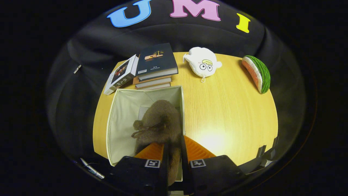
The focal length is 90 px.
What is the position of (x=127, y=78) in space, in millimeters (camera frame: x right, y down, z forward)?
(-226, -122, 356)

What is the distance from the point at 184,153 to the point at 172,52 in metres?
0.44

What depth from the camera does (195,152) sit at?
0.09 m

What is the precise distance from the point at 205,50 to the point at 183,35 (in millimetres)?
293

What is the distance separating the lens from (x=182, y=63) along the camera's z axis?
0.48 m

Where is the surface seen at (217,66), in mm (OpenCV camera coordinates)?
(207, -199, 377)

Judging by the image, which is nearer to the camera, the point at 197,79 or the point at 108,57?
the point at 197,79

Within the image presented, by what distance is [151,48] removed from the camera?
1.324 ft

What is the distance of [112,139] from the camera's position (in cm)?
18.2

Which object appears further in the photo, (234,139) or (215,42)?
(215,42)

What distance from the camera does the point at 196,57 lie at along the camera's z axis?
1.180 feet

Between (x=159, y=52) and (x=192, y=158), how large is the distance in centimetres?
47.2

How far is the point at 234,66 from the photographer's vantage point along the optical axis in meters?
0.46

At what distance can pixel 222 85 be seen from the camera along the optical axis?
0.40 metres

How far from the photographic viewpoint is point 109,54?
0.48 m

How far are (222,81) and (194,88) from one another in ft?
0.54

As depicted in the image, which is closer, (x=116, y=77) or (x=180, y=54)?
(x=116, y=77)

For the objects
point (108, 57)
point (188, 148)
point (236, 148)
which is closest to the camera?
point (188, 148)

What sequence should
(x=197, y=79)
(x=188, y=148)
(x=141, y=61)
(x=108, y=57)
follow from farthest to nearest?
(x=108, y=57), (x=197, y=79), (x=141, y=61), (x=188, y=148)

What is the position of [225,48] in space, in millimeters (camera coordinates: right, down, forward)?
(433, -540, 567)

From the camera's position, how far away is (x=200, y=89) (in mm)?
400

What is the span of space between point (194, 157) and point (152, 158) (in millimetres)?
47

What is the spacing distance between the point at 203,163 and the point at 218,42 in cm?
83.4
